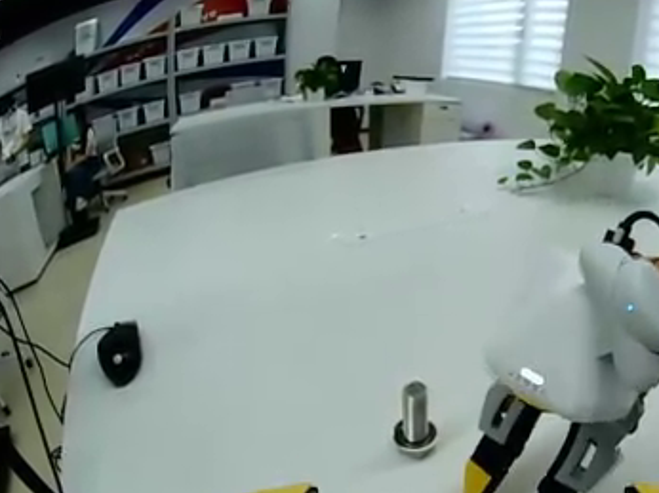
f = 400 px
distance from point x=339, y=77 to the bolt @ x=412, y=415 = 325.9 cm
range to the bolt @ x=412, y=415 = 27.4 cm
point x=406, y=29 to point x=454, y=216 straight line = 456.5 cm
distance from camera to point x=400, y=356 = 39.3 cm
true distance point x=400, y=356 to point x=330, y=48 = 480.8 cm
point x=339, y=77 vs point x=406, y=29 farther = point x=406, y=29
camera range to point x=454, y=216 = 72.6 cm
